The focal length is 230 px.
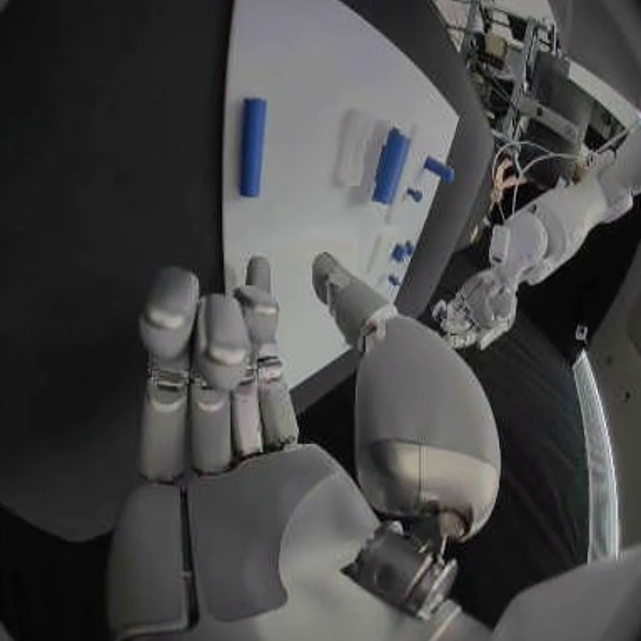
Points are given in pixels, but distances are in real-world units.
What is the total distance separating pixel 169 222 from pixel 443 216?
1.753 ft

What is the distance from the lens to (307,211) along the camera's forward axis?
0.192m

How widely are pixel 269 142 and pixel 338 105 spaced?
0.217 ft

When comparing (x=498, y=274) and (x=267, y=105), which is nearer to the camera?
(x=267, y=105)

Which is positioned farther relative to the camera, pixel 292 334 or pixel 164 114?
pixel 292 334

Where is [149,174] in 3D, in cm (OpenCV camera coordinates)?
(-9.9, -6.9, 9.7)

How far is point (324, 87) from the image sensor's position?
135 millimetres

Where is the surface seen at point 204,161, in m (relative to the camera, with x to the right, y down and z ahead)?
(-0.072, -0.082, 0.116)

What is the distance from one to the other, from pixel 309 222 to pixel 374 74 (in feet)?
0.424

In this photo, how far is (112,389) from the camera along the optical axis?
14.2cm

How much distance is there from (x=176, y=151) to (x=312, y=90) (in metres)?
0.102

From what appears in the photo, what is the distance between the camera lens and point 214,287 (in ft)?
0.565

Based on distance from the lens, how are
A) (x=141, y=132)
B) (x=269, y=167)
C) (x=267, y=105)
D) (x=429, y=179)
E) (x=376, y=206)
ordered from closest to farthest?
(x=141, y=132), (x=267, y=105), (x=269, y=167), (x=376, y=206), (x=429, y=179)

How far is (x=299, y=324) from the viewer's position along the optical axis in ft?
0.906

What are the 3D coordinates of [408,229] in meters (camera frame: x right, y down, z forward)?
(0.147, -0.120, 0.348)

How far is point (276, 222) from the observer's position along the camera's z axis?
176 mm

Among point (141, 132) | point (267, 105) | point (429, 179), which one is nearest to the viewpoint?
point (141, 132)

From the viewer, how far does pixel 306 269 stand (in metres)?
0.231

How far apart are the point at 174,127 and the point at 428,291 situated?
780 mm

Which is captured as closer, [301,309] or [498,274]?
[301,309]

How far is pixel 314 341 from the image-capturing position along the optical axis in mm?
329

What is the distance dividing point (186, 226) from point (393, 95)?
0.709 feet

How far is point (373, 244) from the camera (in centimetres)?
29.8
